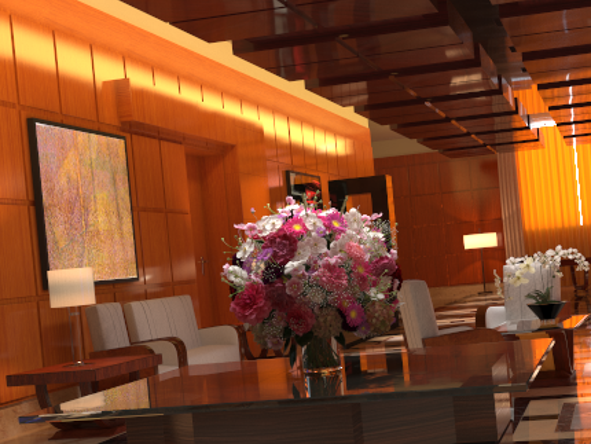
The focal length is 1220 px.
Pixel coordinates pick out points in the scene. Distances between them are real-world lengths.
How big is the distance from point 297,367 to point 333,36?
7.64 meters

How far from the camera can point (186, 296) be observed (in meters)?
12.8

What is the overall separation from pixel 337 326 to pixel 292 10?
6.49 meters

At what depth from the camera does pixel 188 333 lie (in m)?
12.6

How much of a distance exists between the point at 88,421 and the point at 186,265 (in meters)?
4.60

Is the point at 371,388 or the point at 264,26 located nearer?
the point at 371,388

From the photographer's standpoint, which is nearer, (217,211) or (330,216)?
(330,216)

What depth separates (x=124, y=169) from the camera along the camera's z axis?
12.2 metres

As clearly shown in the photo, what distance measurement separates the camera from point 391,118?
62.4ft

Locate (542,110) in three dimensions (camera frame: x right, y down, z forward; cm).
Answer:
(566, -255, 2791)

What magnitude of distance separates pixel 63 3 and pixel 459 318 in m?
11.0

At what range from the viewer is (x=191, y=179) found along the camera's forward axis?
606 inches

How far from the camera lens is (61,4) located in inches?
447

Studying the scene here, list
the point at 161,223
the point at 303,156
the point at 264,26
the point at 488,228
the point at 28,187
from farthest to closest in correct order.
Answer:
the point at 488,228 → the point at 303,156 → the point at 161,223 → the point at 264,26 → the point at 28,187

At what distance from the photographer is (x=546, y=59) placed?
14343mm

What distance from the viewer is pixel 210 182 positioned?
15.7 metres

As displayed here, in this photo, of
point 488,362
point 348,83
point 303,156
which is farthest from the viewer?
point 303,156

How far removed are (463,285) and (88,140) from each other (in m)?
20.9

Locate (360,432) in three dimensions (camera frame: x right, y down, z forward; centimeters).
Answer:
(21, 67, 382)

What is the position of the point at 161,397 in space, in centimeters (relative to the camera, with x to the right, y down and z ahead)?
(-44, 58, 402)

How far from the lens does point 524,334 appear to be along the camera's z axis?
9.27 m

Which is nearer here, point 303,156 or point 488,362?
point 488,362

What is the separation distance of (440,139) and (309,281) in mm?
19352
